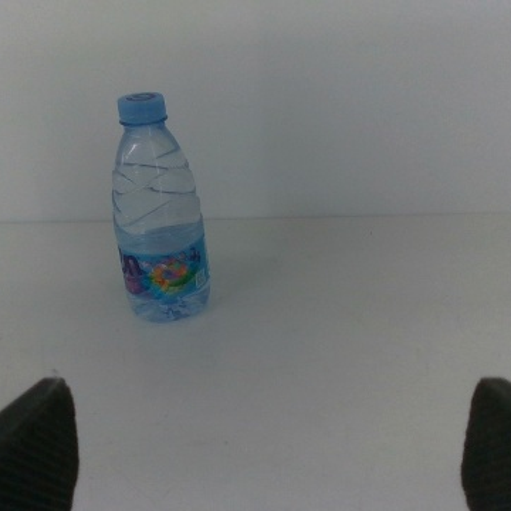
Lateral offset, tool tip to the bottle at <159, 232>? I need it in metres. 0.061 metres left
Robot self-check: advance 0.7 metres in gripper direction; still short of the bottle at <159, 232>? no
